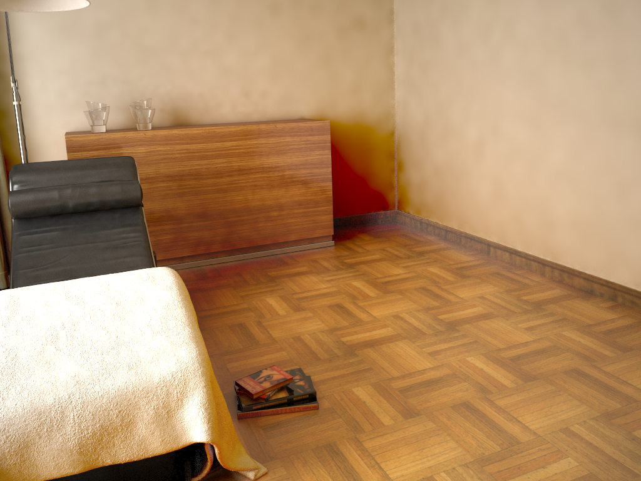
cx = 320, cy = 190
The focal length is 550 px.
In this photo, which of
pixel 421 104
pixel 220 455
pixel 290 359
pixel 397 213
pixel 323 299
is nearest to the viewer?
pixel 220 455

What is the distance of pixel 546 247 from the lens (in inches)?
125

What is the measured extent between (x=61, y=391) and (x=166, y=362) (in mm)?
264

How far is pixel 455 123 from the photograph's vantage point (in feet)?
12.5

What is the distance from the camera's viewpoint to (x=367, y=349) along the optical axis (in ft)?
7.77

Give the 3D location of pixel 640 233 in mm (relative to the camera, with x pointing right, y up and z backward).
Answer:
(1515, -202, -2622)

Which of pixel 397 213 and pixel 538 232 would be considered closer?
pixel 538 232

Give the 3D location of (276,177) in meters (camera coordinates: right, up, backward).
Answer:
(-0.29, 0.09, -3.72)

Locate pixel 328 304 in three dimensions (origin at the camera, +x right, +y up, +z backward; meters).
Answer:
(0.04, -0.59, -2.89)

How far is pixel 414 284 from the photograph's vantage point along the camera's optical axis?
3.14 meters

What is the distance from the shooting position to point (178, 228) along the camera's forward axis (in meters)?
3.51

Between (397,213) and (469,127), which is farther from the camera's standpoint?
(397,213)

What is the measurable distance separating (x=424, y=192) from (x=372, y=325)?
1.85 m

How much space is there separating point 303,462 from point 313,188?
2337mm

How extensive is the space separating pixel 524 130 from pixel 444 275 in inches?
38.1

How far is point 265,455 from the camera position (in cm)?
169

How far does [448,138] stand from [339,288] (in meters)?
1.45

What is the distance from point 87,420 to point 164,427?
0.63 ft

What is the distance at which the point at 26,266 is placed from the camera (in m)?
2.33

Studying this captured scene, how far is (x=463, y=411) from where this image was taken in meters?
1.89

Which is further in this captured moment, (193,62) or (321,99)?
(321,99)

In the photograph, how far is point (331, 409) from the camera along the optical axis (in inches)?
75.9

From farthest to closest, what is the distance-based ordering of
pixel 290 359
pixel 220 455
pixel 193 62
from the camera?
pixel 193 62, pixel 290 359, pixel 220 455
